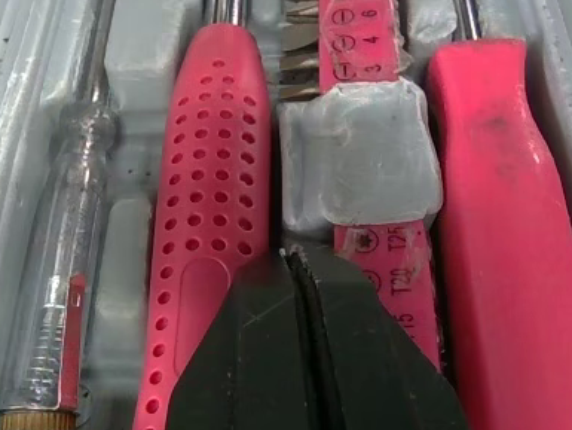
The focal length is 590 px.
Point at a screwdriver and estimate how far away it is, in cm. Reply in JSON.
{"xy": [528, 360], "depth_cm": 9.1}
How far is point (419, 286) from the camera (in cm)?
10.1
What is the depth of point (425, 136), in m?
0.114
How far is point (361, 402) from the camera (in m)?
0.061
